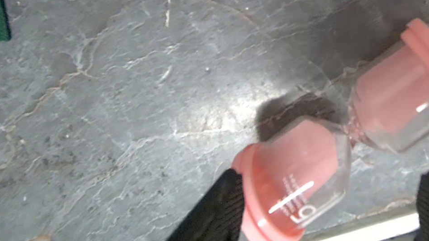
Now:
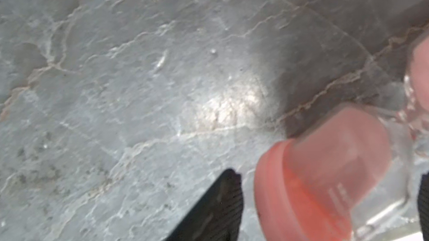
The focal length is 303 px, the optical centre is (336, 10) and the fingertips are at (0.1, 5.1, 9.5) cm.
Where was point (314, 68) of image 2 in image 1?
[285, 87]
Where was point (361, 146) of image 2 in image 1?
[313, 151]
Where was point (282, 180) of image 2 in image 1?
[251, 175]
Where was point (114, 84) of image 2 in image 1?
[127, 89]
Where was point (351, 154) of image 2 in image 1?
[305, 158]
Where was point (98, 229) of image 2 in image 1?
[102, 208]
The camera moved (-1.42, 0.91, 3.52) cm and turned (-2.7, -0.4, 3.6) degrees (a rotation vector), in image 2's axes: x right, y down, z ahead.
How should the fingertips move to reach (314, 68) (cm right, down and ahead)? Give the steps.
Match in image 1: (285, 87)
Lens distortion: small
Corrected for the turn = (285, 87) rotated by (2.7, 0.4, -3.6) degrees = (292, 75)
Disparity in x = 292 − 314 = -22 px
Pixels from centre = 292 − 336 = -44 px
Depth = (focal length × move right − pixels from centre × move ahead) / disparity = (303 × (-1.42) − (-44) × 3.52) / (-22) = (-430.26 − (-154.88)) / (-22) = -275.38 / (-22) = 12.5 cm
Right of the camera ≈ -0.9 cm
Down from the camera ≈ 2.2 cm
Offset = (right, down, depth) − fingertips = (-0.9, 2.2, 12.5) − (0.1, 5.1, 9.5) = (-1.0, -2.9, 3.0) cm
If I closed now, would that point be between the fingertips? no
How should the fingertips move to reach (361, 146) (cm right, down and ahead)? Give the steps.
Match in image 1: (313, 151)
Lens distortion: small
Corrected for the turn = (313, 151) rotated by (2.7, 0.4, -3.6) degrees = (324, 135)
Disparity in x = 324 − 361 = -37 px
Pixels from centre = 324 − 336 = -12 px
Depth = (focal length × move right − pixels from centre × move ahead) / disparity = (303 × (-1.42) − (-12) × 3.52) / (-37) = (-430.26 − (-42.24)) / (-37) = -388.02 / (-37) = 10.5 cm
Right of the camera ≈ 0.9 cm
Down from the camera ≈ 4.4 cm
Offset = (right, down, depth) − fingertips = (0.9, 4.4, 10.5) − (0.1, 5.1, 9.5) = (0.8, -0.7, 1.0) cm
If I closed now, would that point be between the fingertips? maybe
